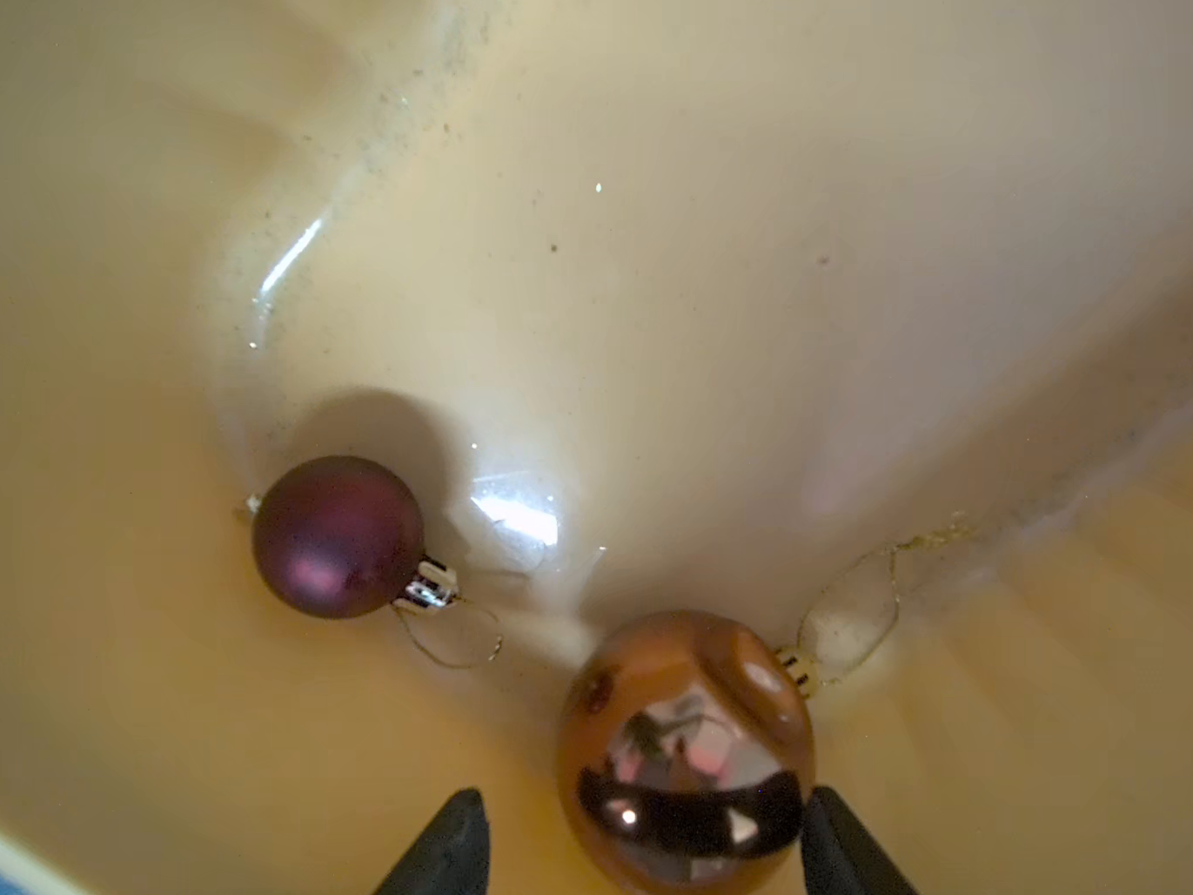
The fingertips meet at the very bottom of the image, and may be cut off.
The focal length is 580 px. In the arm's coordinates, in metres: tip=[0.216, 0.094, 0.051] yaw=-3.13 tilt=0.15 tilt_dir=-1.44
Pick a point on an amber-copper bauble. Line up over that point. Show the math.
Amber-copper bauble: at (688, 728)
Going straight down, the gripper lands at: (653, 837)
Offset right in the image: about 0.005 m
Offset up in the image: about 0.018 m
Image right, in the arm's axes = (cos(yaw), sin(yaw)) = (cos(-3.13), sin(-3.13)) = (-1.000, -0.012)
Image up, in the arm's axes = (-sin(yaw), cos(yaw)) = (0.012, -1.000)
Move = offset right * image right + offset up * image up = 0.005 * (-1.000, -0.012) + 0.018 * (0.012, -1.000) = (-0.005, -0.018) m
New position = tip + move = (0.216, 0.094) + (-0.005, -0.018) = (0.211, 0.076) m
Length of the move = sqrt((-0.005)^2 + (-0.018)^2) = 0.019 m
Lined up before the move (within 0.02 m)? 0.019 < 0.02, so yes
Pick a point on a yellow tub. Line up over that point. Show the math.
Yellow tub: at (763, 285)
Going straight down, the gripper lands at: (653, 837)
Offset right in the image: about 0.018 m
Offset up in the image: about 0.081 m
Image right, in the arm's axes = (cos(yaw), sin(yaw)) = (cos(-3.13), sin(-3.13)) = (-1.000, -0.012)
Image up, in the arm's axes = (-sin(yaw), cos(yaw)) = (0.012, -1.000)
Move = offset right * image right + offset up * image up = 0.018 * (-1.000, -0.012) + 0.081 * (0.012, -1.000) = (-0.017, -0.081) m
New position = tip + move = (0.216, 0.094) + (-0.017, -0.081) = (0.199, 0.013) m
Length of the move = sqrt((-0.017)^2 + (-0.081)^2) = 0.083 m
Lined up before the move (within 0.02 m)? 0.083 >= 0.02, so no
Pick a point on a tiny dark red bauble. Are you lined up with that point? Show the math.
Tiny dark red bauble: at (340, 521)
Going straight down, the gripper lands at: (653, 837)
Offset right in the image: about -0.061 m
Offset up in the image: about 0.040 m
Image right, in the arm's axes = (cos(yaw), sin(yaw)) = (cos(-3.13), sin(-3.13)) = (-1.000, -0.012)
Image up, in the arm's axes = (-sin(yaw), cos(yaw)) = (0.012, -1.000)
Move = offset right * image right + offset up * image up = -0.061 * (-1.000, -0.012) + 0.040 * (0.012, -1.000) = (0.061, -0.039) m
New position = tip + move = (0.216, 0.094) + (0.061, -0.039) = (0.277, 0.055) m
Length of the move = sqrt(0.061^2 + (-0.039)^2) = 0.072 m
Lined up (within 0.02 m)? 0.072 >= 0.02, so no
